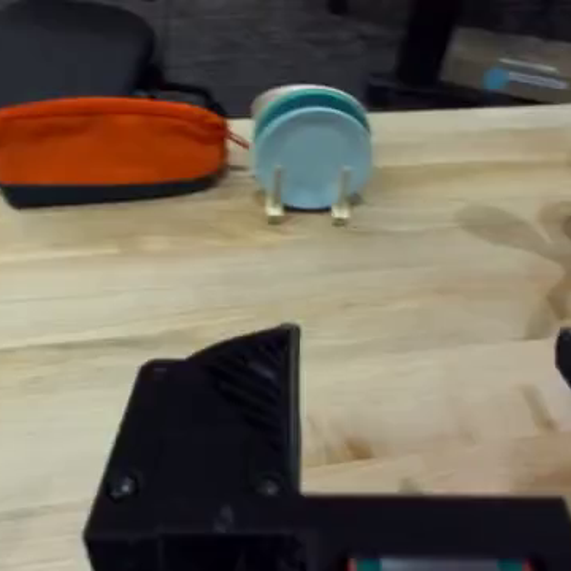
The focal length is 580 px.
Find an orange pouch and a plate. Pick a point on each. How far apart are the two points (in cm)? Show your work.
Orange pouch: at (86, 149), depth ≈ 55.1 cm
Plate: at (314, 141), depth ≈ 53.9 cm
Offset across the image ≈ 21.8 cm
Depth offset = 55.1 - 53.9 = 1.2 cm
Distance = sqrt(offset across the image^2 + depth offset^2) = sqrt(21.8^2 + 1.2^2) = 21.8 cm
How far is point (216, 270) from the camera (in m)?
0.562
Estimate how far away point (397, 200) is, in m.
0.625
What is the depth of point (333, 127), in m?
0.529
